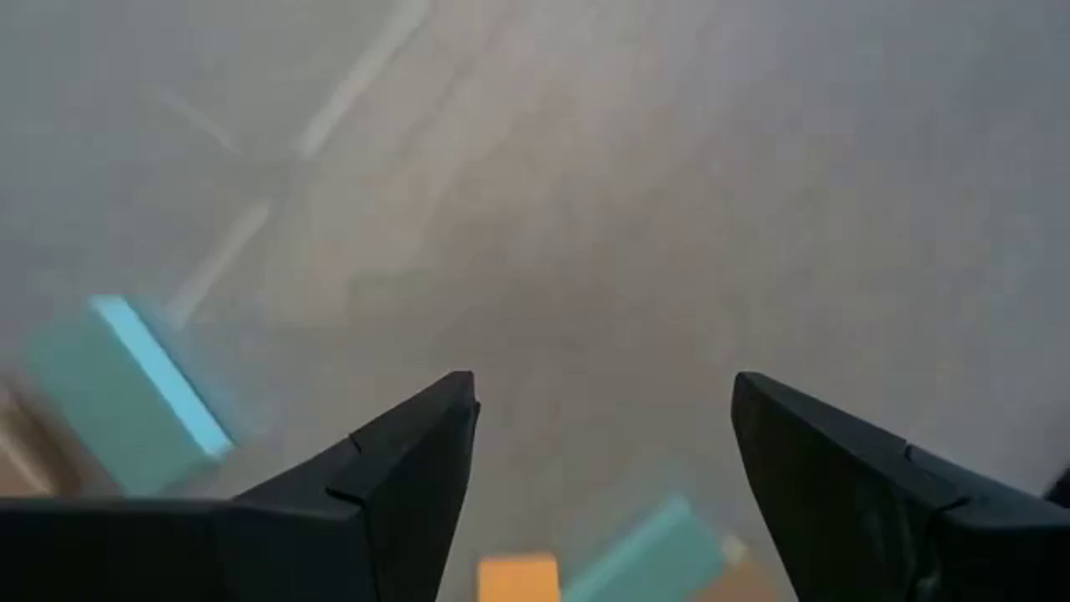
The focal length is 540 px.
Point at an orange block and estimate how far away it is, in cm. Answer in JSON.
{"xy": [519, 577], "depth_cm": 20.4}
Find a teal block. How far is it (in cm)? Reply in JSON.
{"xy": [112, 383], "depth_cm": 16.5}
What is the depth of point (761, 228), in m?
0.205
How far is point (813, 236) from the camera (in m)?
0.209
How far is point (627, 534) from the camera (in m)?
0.212
